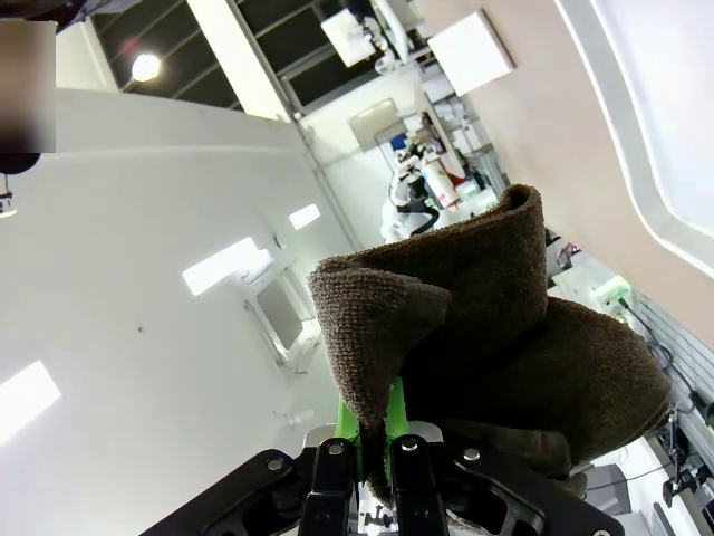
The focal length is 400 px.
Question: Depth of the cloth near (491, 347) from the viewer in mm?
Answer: approximately 141 millimeters

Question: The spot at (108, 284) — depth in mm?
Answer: approximately 1840 millimeters

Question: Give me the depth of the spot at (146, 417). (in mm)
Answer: approximately 1735 millimeters

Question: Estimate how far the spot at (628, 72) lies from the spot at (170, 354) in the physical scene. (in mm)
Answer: approximately 2281 millimeters

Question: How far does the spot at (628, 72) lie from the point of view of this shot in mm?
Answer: approximately 249 millimeters

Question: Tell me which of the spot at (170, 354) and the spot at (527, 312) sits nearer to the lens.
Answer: the spot at (527, 312)

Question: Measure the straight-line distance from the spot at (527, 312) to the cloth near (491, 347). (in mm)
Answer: approximately 18 millimeters

